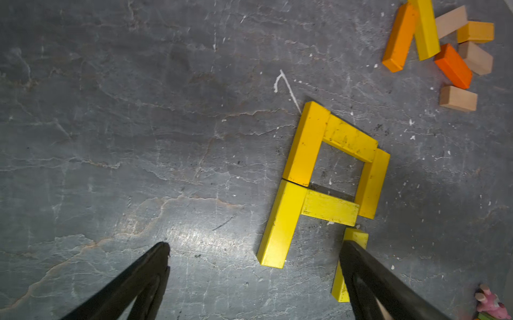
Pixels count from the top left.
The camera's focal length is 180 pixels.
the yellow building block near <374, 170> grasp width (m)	0.033
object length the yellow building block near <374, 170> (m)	0.090
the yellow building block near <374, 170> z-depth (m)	0.248
